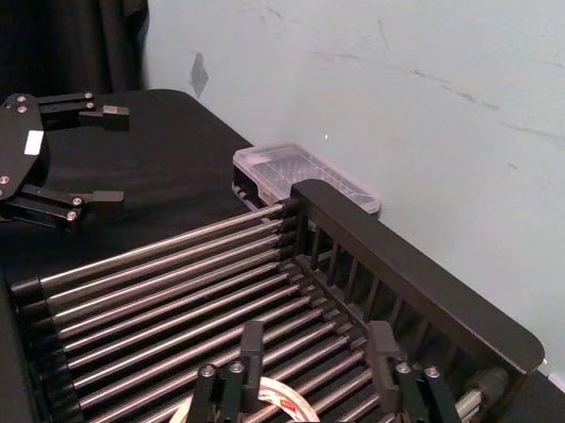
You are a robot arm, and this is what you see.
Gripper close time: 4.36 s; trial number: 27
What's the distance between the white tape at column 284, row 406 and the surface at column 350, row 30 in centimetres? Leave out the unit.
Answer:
33.1
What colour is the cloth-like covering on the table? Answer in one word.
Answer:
Black
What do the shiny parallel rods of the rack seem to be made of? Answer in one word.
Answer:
Metal
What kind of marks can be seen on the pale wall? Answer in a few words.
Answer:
Scratches and scuff marks
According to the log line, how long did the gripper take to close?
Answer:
The gripper took 4.36 s to close.
